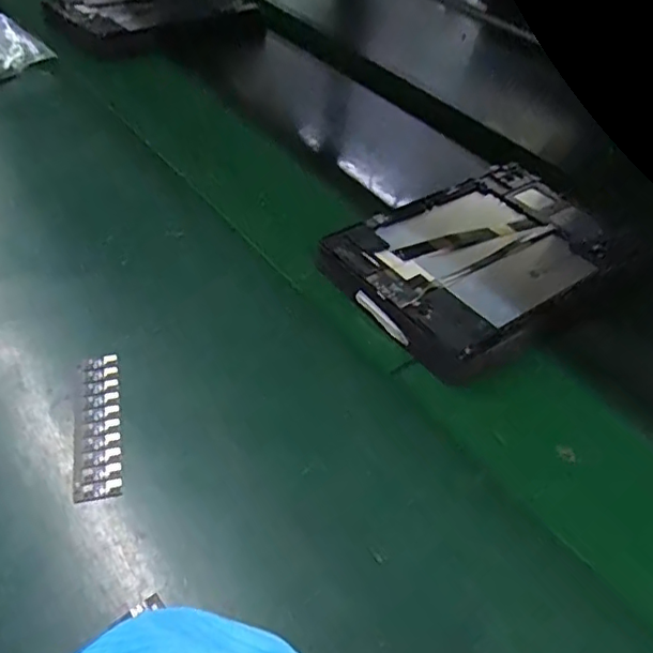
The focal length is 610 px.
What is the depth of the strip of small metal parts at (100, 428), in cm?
34.7
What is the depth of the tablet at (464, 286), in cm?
47.3
